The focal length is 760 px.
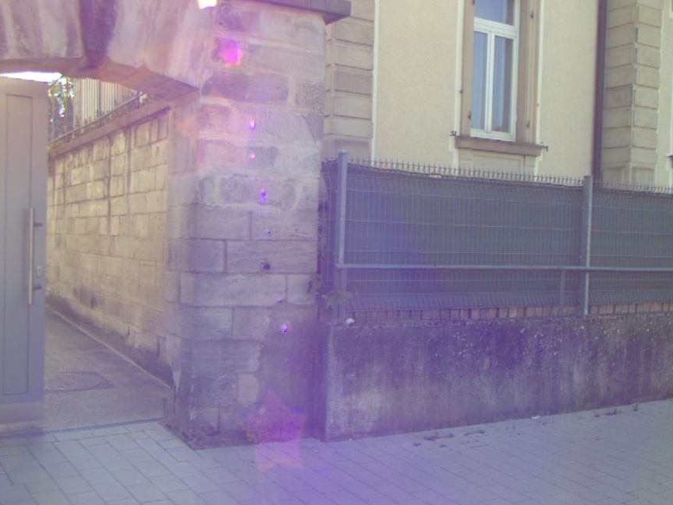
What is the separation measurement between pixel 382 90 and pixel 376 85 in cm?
9

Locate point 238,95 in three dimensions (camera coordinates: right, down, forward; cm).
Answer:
(-63, -95, 482)

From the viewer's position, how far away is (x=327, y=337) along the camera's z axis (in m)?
5.02

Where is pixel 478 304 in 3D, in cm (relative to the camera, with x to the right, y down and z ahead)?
(109, 39, 607)

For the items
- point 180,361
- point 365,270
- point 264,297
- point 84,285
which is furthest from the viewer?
point 84,285

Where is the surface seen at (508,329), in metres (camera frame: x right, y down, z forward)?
(1.31, 0.57, 6.03)

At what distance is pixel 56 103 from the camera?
11127mm

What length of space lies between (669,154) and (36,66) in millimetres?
10084

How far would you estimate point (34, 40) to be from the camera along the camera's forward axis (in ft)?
13.5

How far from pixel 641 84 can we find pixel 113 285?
26.9 feet

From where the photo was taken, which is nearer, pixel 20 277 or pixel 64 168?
pixel 20 277

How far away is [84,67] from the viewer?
15.0 feet

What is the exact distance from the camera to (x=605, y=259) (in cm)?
695

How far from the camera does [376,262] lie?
538 centimetres

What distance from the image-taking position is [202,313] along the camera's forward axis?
4737 millimetres

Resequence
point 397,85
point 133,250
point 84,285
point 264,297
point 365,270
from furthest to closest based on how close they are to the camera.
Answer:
point 397,85, point 84,285, point 133,250, point 365,270, point 264,297

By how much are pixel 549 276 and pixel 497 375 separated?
108 cm

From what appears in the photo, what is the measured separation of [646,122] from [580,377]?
640 centimetres

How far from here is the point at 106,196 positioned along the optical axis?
25.9 ft

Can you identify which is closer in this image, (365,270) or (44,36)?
(44,36)

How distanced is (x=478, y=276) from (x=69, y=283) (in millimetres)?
5537

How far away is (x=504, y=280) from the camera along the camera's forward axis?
6.24 meters

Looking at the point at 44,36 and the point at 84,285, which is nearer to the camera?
the point at 44,36
